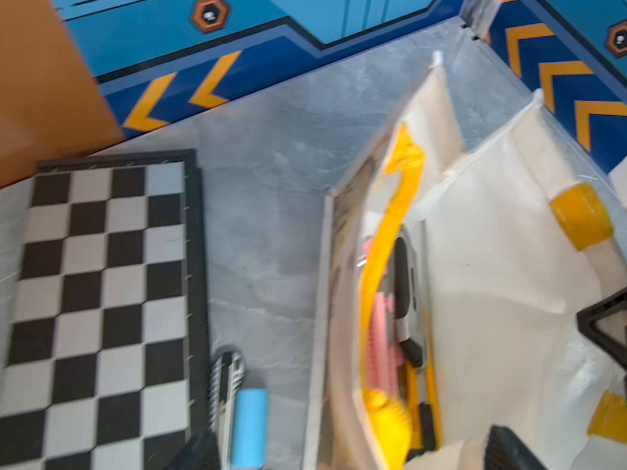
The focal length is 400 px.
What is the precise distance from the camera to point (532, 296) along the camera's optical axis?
30.6cm

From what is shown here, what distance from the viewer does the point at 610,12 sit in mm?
489

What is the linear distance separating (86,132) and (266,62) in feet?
0.76

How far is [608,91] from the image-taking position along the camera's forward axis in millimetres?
536

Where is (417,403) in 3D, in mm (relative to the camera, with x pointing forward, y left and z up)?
(372, -100, -148)

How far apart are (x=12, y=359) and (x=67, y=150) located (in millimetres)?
232

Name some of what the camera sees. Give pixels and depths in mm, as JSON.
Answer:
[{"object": "black-and-white chessboard", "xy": [98, 319], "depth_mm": 383}, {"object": "blue cylinder", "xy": [250, 423], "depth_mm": 363}]

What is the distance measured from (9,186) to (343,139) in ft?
1.28

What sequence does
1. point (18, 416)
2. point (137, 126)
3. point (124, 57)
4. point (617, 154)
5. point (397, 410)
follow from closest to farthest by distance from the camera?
point (397, 410)
point (18, 416)
point (124, 57)
point (137, 126)
point (617, 154)

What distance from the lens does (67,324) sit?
0.38m

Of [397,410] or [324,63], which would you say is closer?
[397,410]

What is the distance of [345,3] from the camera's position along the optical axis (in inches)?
20.84

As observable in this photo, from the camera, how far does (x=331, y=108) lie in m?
0.54

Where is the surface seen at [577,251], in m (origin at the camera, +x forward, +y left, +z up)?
(0.268, -0.191, -0.011)

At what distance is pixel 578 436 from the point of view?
0.25 metres

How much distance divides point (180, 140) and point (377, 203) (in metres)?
0.35

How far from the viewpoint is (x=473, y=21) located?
25.85 inches

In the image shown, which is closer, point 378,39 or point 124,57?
point 124,57
